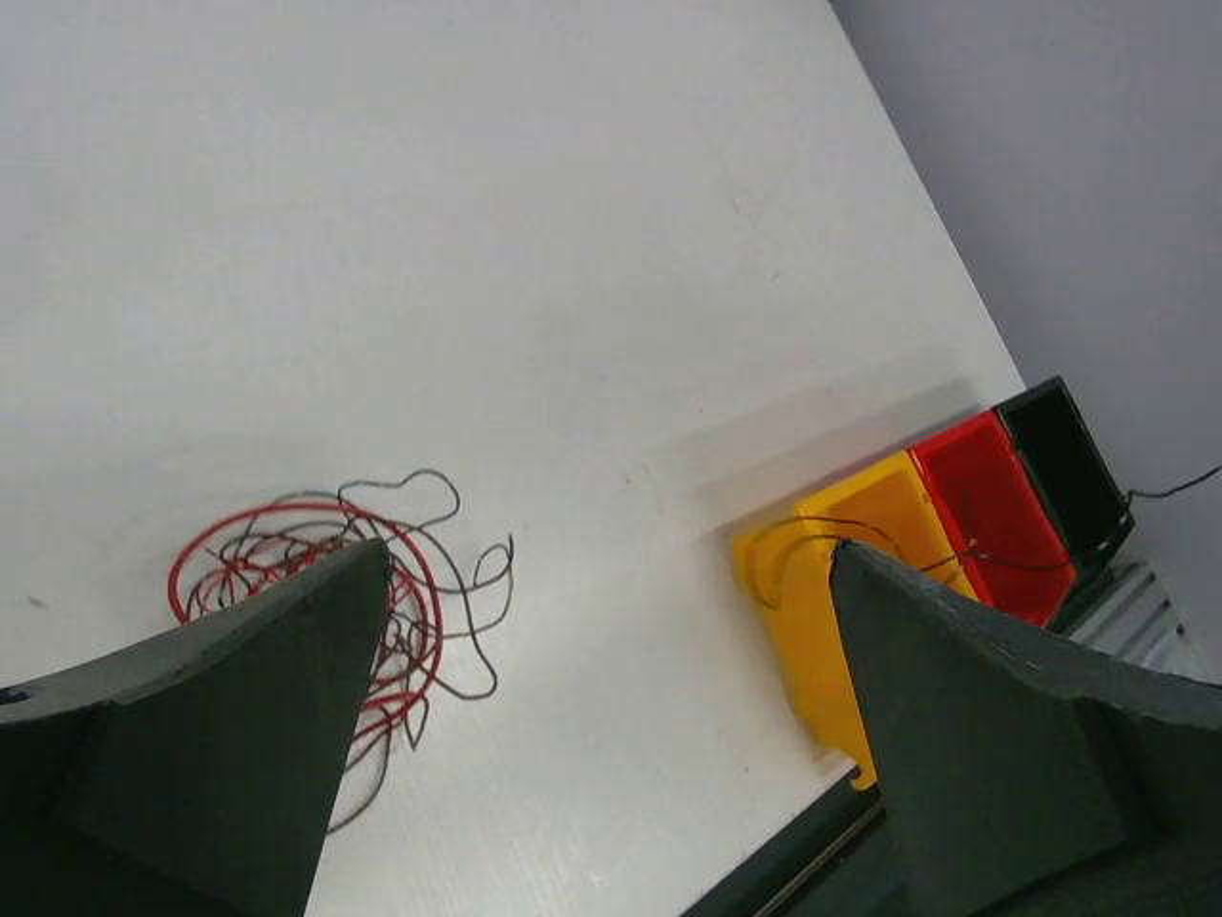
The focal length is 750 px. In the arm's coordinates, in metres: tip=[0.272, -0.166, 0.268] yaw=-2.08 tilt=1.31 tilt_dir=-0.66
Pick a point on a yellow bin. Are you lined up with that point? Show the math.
Yellow bin: pixel (881, 507)
Going straight down, the gripper lands at: (343, 683)
Error right in the image ≈ 0.332 m
Error up in the image ≈ 0.132 m
Image right, in the arm's axes = (cos(yaw), sin(yaw)) = (cos(-2.08), sin(-2.08)) = (-0.487, -0.873)
Image up, in the arm's axes = (-sin(yaw), cos(yaw)) = (0.873, -0.487)
Move = error right × image right + error up × image up = 0.332 × (-0.487, -0.873) + 0.132 × (0.873, -0.487) = (-0.046, -0.354) m
New position = tip + move = (0.272, -0.166) + (-0.046, -0.354) = (0.226, -0.520) m
Length of the move = √((-0.046)² + (-0.354)²) = 0.357 m
Lined up (within 0.02 m)? 0.357 ≥ 0.02, so no
